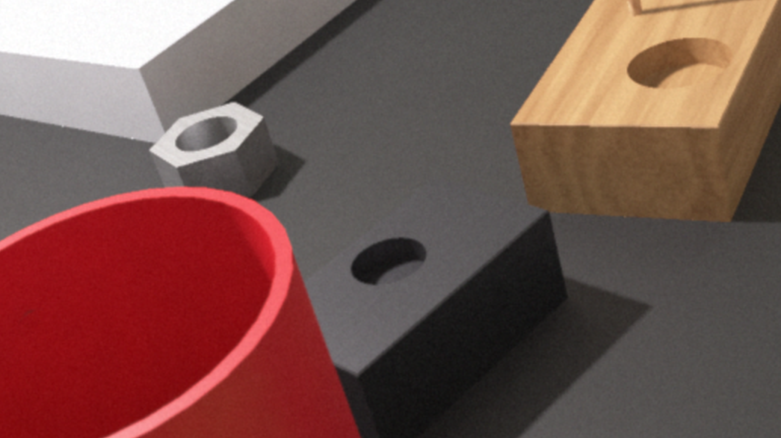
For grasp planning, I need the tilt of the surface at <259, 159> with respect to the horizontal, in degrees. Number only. 90
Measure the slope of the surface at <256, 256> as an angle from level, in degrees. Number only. 89
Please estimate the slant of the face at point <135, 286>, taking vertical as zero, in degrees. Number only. 0
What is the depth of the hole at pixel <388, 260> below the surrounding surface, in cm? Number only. 0.8
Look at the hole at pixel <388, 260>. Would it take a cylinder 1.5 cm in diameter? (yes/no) yes
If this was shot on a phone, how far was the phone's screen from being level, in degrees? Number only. 58
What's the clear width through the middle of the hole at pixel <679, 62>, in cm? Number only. 3.1
